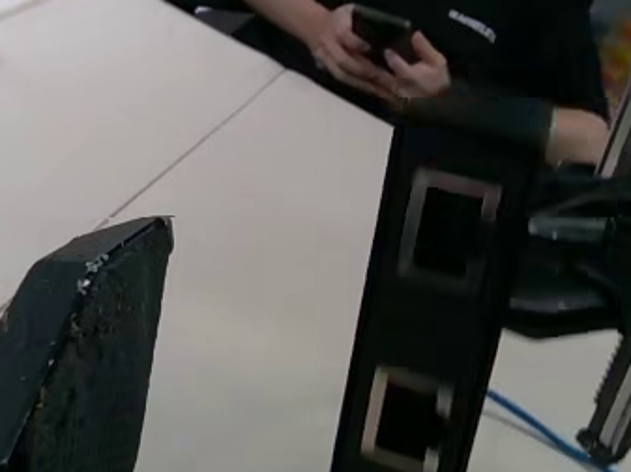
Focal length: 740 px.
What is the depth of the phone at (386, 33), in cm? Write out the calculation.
Actual span ≈ 6.5 cm
Endpoints: (357, 37), (413, 30)
Apparent span = √((413 − 357)² + (37 − 30)²) = 56 px
Distance = focal length × actual span / apparent span = 740 × 6.5 / 56 = 85.9 cm
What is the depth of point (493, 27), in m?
1.065
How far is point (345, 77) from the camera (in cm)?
89.3
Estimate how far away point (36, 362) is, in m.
0.064
